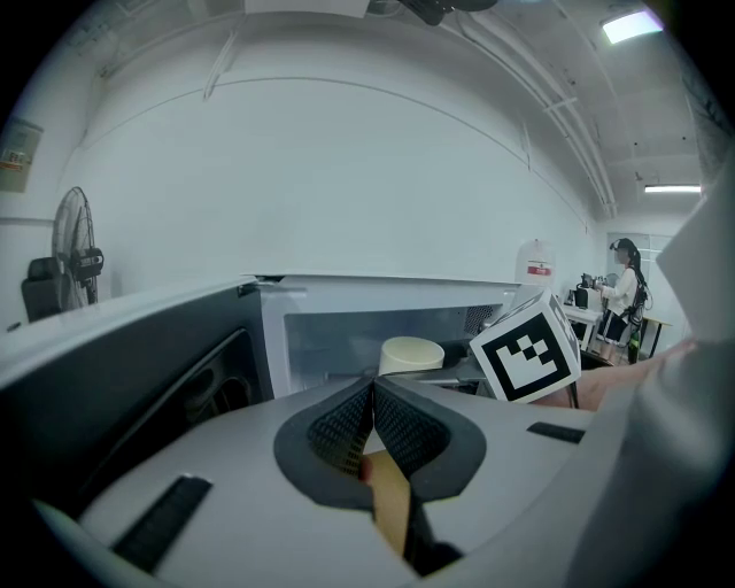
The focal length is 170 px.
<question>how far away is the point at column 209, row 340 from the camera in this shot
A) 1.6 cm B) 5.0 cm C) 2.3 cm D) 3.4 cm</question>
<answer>B</answer>
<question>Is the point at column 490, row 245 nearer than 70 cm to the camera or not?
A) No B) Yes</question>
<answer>A</answer>
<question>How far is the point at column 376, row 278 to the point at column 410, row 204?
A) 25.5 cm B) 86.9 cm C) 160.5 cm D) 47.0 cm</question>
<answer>B</answer>
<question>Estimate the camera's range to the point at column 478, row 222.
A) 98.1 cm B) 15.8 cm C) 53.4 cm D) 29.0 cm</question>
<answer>A</answer>
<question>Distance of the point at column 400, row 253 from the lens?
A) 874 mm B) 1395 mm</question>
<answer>A</answer>
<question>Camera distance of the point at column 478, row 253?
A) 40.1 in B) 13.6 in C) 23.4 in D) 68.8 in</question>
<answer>A</answer>
